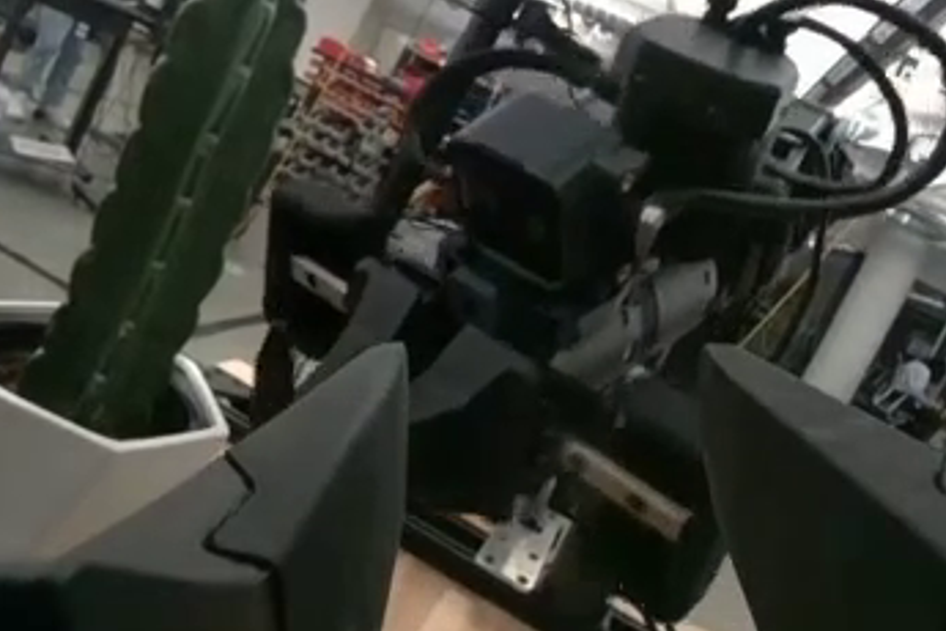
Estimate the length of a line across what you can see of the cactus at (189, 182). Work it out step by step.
Actual size ≈ 5.8 cm
Edges: (124, 155), (245, 206)
Size in the image = sqrt((245 - 124)^2 + (206 - 155)^2) = 131 px
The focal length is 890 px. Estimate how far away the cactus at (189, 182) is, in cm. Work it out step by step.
Distance = focal length * actual size / size in the image = 890 * 5.8 / 131 = 39.4 cm
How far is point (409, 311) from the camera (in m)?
0.277
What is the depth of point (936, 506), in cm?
6.6
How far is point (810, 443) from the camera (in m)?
0.078
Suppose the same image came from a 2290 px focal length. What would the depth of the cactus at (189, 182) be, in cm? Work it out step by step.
Distance = focal length * actual size / size in the image = 2290 * 5.8 / 131 = 101.4 cm
